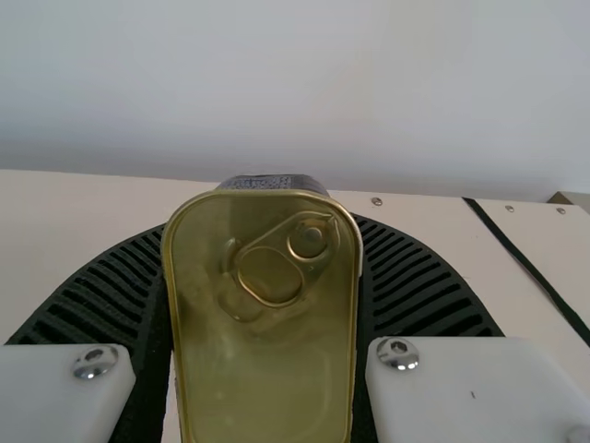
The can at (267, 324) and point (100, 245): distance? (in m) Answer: Approx. 0.225 m
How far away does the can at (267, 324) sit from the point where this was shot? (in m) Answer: Approx. 0.103 m
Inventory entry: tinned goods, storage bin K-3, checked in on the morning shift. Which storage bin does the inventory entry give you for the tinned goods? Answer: The entry gives storage bin K-3.
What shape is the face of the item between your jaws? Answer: It is a rectangle with rounded corners.
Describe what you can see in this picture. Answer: A gold-coloured metal can with a pull tab sits between two white gripper jaws, with a black ribbed surface and a pale tabletop behind it.
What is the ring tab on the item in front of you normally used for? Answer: It is normally pulled to peel the lid open.
